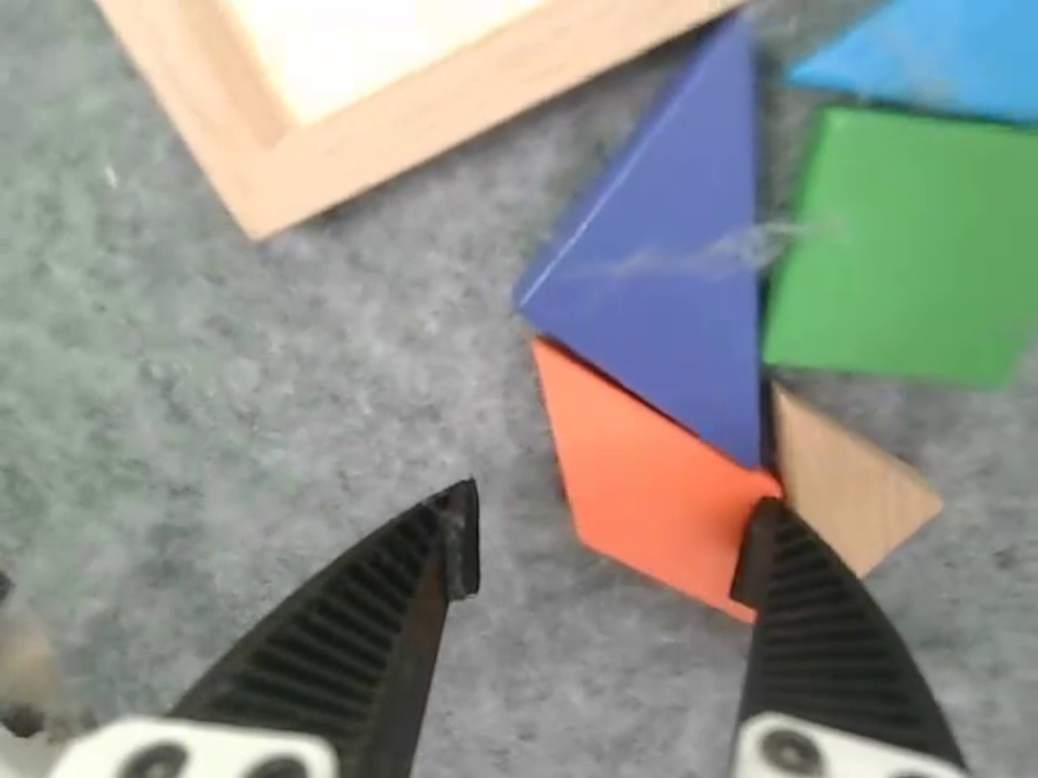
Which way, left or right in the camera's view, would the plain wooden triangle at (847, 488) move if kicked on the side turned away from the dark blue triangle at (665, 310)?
left
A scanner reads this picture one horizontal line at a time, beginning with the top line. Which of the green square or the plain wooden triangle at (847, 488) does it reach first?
the green square
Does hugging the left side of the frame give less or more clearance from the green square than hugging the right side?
more
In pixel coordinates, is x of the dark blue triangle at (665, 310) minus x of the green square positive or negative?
negative
